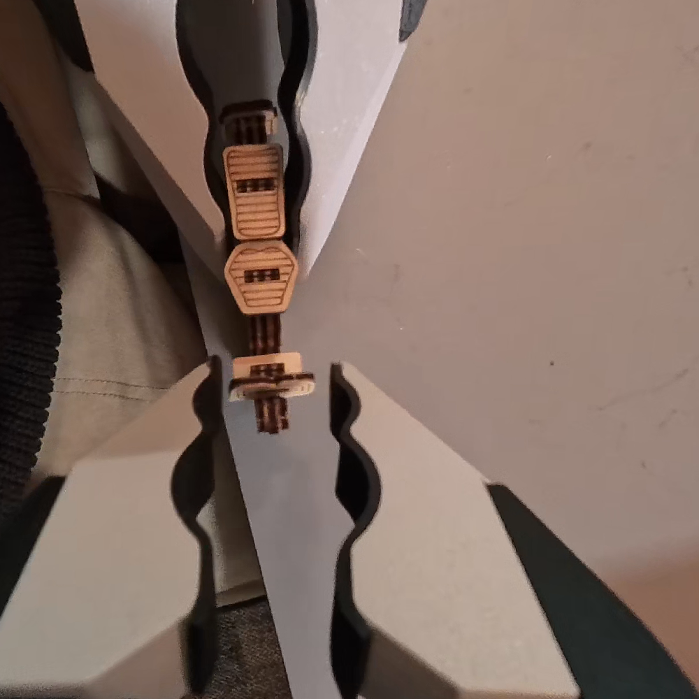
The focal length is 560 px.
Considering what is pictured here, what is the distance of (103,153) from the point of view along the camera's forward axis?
277 mm

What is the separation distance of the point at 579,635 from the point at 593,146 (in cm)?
17.4

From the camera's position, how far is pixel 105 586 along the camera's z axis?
0.067 metres

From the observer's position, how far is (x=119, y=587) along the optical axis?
6.8cm

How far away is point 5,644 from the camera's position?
0.058 metres

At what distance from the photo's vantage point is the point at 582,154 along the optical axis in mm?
204

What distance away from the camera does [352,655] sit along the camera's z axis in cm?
7.1

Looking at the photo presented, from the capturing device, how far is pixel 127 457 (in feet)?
0.300

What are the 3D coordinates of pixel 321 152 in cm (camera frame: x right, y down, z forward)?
(-0.8, -4.4, 13.8)

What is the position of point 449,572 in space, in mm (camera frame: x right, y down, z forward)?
(13, 31, 76)

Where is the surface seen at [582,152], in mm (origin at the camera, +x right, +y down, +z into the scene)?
(73, -61, 204)

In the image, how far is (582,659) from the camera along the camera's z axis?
0.217 feet

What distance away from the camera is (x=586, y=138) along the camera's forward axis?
204 millimetres
